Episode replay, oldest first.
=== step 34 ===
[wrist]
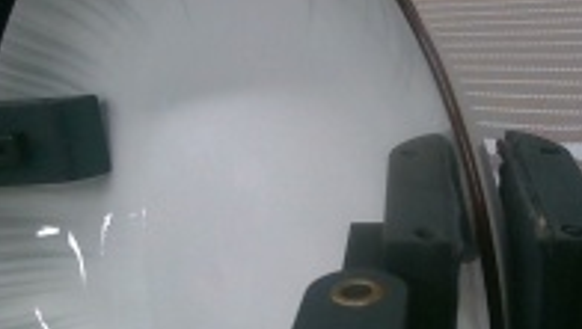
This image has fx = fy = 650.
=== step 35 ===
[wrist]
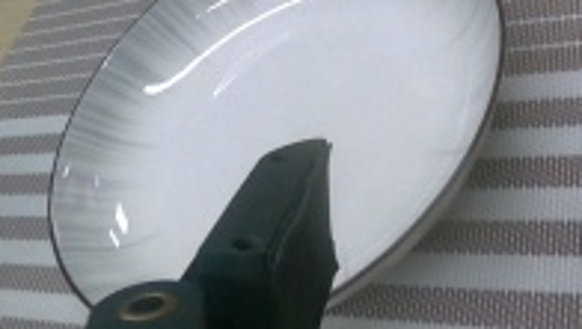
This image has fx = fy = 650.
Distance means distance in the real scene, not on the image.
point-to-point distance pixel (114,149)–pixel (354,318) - 5.1 inches
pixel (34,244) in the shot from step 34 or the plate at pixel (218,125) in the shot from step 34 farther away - pixel (34,244) in the shot from step 34
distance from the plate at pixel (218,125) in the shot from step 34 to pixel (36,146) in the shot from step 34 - 2.0 inches
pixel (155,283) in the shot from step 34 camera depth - 8.0 inches
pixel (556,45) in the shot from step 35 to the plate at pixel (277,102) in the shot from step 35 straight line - 4.6 inches
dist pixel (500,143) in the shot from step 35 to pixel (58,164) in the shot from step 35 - 6.7 inches
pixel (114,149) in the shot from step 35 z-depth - 11.2 inches
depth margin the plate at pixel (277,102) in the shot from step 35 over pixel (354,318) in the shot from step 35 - 2.7 inches
